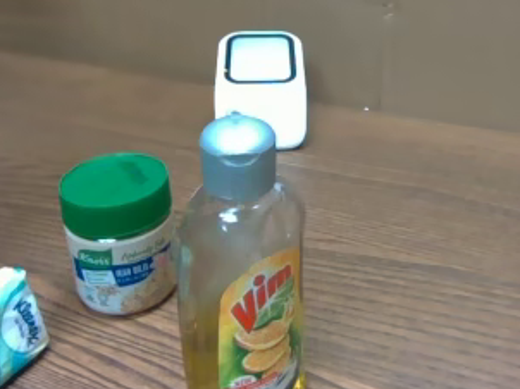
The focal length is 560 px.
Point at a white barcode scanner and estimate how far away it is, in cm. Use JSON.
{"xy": [262, 83], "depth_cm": 55.3}
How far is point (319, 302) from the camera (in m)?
0.366
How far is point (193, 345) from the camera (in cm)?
25.5
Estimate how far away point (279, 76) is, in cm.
56.0
